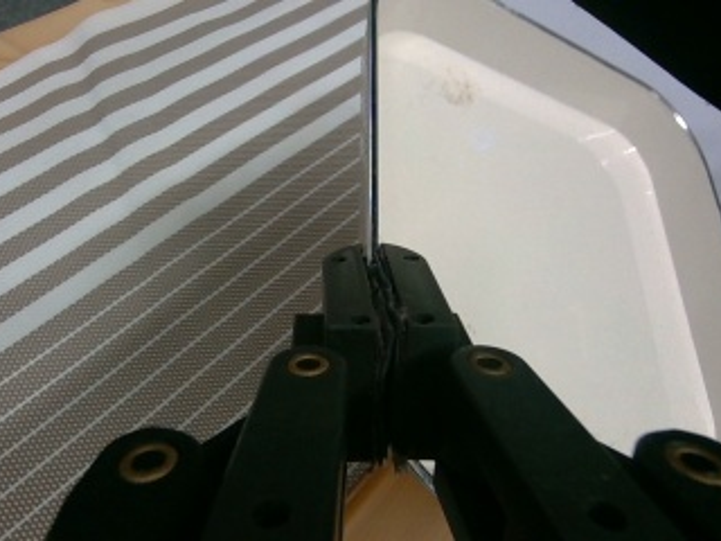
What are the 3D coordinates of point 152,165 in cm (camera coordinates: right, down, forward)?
(-11.0, -5.5, 25.1)

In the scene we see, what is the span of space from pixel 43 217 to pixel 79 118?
0.206 ft

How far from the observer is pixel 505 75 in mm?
191

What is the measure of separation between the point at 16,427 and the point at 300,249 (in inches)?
5.78

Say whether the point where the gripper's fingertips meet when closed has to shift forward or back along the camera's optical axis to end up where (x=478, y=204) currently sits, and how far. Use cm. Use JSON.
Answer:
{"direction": "forward", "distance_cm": 5.8}

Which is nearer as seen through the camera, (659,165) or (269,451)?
(269,451)

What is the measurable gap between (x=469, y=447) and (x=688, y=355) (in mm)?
155

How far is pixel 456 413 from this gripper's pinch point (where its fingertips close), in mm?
48

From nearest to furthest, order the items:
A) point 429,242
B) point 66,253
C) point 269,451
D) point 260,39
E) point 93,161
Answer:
point 269,451
point 429,242
point 66,253
point 93,161
point 260,39

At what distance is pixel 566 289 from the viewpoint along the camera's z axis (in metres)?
0.173

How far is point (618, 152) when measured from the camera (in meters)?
0.204

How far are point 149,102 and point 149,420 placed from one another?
6.84 inches

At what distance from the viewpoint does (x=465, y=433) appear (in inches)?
2.60

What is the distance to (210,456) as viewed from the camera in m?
0.062

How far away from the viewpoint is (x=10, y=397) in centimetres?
19.1

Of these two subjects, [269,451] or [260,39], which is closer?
[269,451]

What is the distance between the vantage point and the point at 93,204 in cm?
23.4

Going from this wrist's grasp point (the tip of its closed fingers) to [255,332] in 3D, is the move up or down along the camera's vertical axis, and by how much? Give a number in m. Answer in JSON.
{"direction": "down", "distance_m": 0.022}

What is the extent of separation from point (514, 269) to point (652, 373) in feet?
0.198

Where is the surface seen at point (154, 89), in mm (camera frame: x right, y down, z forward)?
(-118, -104, 271)

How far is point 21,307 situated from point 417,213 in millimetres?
178

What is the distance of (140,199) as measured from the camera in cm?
24.1

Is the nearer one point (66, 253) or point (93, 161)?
point (66, 253)

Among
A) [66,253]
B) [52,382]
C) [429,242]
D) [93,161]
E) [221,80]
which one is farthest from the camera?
[221,80]

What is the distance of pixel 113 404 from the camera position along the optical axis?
0.200 m

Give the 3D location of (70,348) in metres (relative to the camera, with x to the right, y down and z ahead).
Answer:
(-0.127, 0.034, 0.204)

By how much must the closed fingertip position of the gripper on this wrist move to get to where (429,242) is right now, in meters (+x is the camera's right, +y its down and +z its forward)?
(0.021, -0.017, 0.049)
